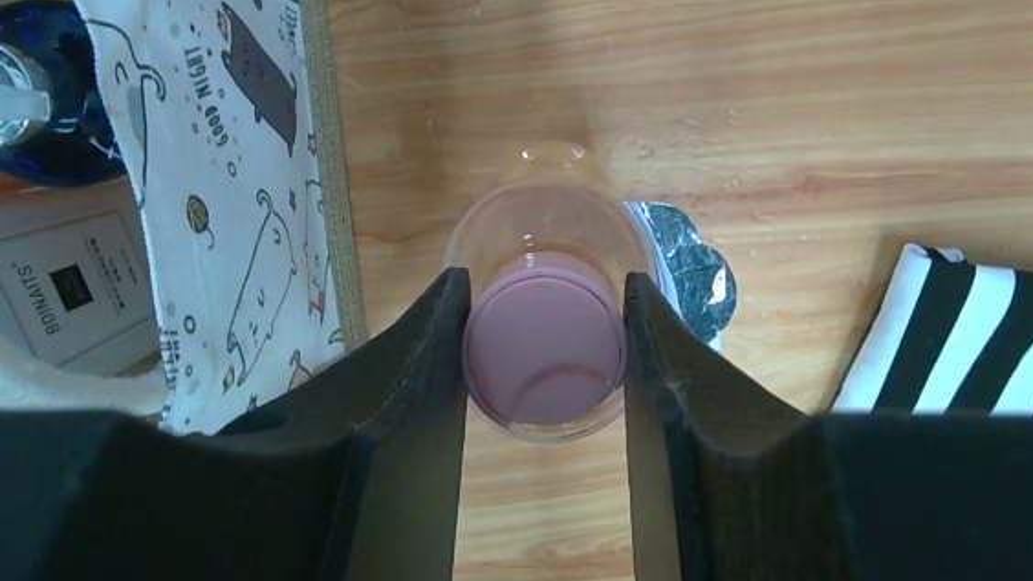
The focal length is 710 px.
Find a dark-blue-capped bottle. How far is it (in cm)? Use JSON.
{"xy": [55, 123], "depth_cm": 18.7}
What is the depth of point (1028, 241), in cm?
35.1
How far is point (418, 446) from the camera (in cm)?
9.3
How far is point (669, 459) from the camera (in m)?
0.074
